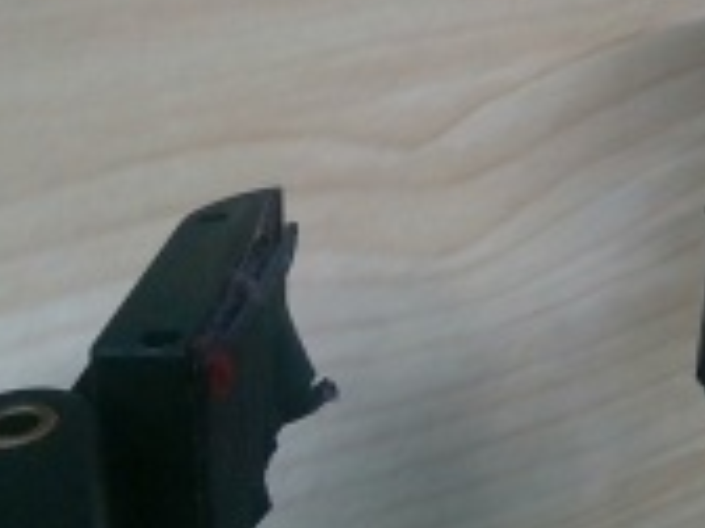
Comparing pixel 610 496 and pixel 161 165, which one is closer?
pixel 610 496

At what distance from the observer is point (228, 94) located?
0.182 meters

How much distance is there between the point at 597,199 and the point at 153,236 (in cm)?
8.2

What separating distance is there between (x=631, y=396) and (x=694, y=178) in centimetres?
4.9

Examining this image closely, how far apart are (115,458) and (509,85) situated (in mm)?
129

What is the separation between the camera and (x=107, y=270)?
0.530 feet

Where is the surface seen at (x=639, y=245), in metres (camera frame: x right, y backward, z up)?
(0.053, -0.163, 0.003)

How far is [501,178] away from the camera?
0.171 meters

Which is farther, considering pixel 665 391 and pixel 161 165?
pixel 161 165

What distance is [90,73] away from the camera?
0.610 feet

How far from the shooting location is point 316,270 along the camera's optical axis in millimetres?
161

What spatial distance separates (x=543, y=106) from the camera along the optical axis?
0.180 metres

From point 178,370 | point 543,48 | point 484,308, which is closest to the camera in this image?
point 178,370

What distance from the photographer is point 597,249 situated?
162 millimetres

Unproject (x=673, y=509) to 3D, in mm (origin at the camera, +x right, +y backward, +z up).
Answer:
(49, -135, -37)

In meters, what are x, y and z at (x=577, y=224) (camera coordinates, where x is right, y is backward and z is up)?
(0.042, -0.165, 0.007)

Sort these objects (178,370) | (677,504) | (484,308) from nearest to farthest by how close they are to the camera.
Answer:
(178,370) < (677,504) < (484,308)

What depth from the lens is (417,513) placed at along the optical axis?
138 millimetres

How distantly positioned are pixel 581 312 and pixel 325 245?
0.153 ft

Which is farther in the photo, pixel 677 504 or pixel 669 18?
pixel 669 18

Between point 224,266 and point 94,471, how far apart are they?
2.6 centimetres

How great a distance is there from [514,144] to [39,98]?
9.4cm

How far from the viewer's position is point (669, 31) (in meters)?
0.190
